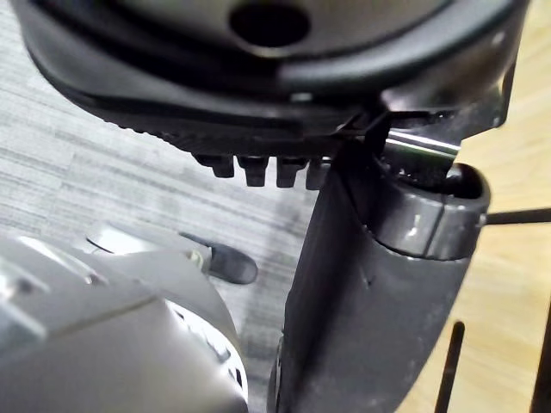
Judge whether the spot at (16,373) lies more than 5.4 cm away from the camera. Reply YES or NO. YES
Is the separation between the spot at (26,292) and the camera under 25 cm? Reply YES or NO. YES
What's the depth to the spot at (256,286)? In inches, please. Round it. 24 in
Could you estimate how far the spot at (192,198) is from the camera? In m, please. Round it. 0.59 m
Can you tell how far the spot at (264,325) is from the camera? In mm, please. 626 mm
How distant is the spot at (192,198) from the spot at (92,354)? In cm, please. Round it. 52 cm
